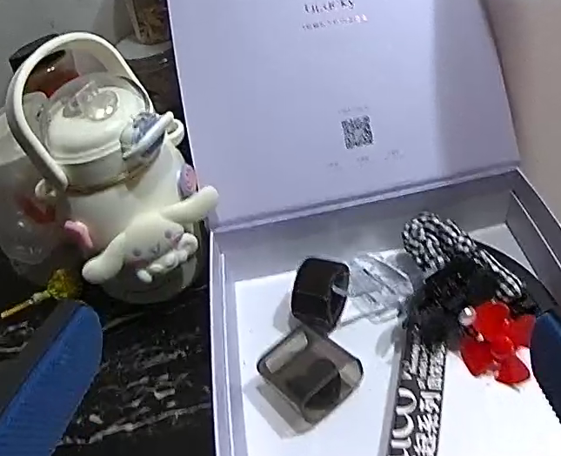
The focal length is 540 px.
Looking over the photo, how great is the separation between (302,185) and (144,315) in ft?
0.51

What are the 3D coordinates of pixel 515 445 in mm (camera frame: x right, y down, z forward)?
(132, 130, 270)

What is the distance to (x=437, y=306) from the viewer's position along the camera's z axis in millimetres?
303

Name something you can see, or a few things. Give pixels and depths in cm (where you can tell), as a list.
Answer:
- white cartoon kettle bottle (114,174): 31.2 cm
- red clip (497,339): 29.4 cm
- black printed strip (414,435): 27.0 cm
- checked black-and-white hair band (440,244)

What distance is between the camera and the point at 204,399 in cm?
33.5

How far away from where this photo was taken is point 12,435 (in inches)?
3.02

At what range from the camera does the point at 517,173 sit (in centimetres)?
35.1

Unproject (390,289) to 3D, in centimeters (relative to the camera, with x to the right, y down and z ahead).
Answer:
(7.5, 4.4, 36.5)

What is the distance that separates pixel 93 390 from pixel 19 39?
367 mm

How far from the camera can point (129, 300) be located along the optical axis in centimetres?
38.7

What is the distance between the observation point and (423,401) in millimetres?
283

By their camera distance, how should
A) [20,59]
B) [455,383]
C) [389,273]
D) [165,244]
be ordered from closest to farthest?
[455,383] < [165,244] < [389,273] < [20,59]

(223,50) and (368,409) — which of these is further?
(223,50)

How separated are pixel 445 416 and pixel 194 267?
0.20 metres

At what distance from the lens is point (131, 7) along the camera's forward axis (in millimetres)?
470

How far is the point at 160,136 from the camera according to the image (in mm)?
313

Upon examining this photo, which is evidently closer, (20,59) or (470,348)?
(470,348)

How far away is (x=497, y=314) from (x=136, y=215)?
22.7 centimetres
